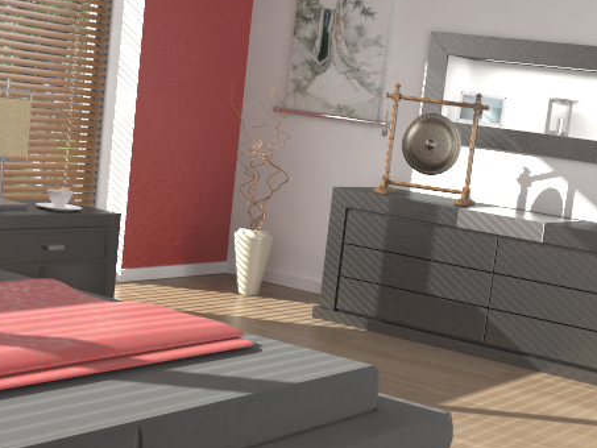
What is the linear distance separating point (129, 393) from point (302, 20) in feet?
12.4

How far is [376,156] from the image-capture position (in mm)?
5829

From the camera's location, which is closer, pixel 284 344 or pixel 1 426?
pixel 1 426

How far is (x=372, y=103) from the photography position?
5.81 m

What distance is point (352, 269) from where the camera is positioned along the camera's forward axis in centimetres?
526

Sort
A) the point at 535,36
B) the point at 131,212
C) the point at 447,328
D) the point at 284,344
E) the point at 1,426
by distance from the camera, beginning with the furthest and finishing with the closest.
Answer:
the point at 131,212 → the point at 535,36 → the point at 447,328 → the point at 284,344 → the point at 1,426

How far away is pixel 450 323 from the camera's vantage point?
497cm

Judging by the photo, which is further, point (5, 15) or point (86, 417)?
point (5, 15)

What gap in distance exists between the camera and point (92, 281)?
4945 mm

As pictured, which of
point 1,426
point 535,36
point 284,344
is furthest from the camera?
point 535,36

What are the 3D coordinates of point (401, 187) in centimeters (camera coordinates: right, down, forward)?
(51, -18, 575)

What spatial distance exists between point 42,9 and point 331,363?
2893mm

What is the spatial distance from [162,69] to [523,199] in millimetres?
1848

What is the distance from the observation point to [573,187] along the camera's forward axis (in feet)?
17.1

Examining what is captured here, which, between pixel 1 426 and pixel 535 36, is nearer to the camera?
pixel 1 426

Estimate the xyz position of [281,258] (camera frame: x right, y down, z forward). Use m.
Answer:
(-0.09, 0.19, 6.18)

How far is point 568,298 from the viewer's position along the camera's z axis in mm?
4653

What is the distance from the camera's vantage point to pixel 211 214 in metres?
6.24

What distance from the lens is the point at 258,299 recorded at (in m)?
5.67

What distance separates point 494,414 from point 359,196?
1.55 meters

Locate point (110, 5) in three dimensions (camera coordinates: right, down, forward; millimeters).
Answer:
(-876, -1019, 5679)

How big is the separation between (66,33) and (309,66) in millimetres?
1221

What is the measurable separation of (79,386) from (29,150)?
9.86 feet
